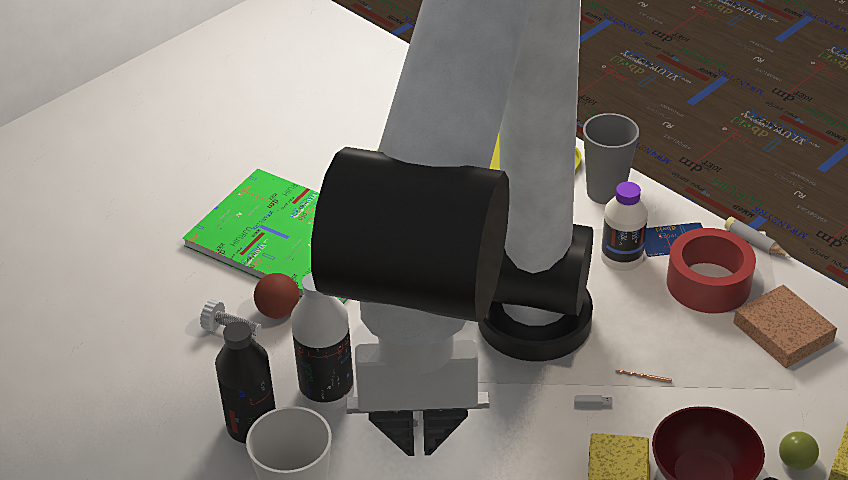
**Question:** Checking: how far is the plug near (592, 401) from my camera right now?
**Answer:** 1.60m

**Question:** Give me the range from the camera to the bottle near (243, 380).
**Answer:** 1.51m

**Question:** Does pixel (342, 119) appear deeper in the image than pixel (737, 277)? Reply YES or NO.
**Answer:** YES

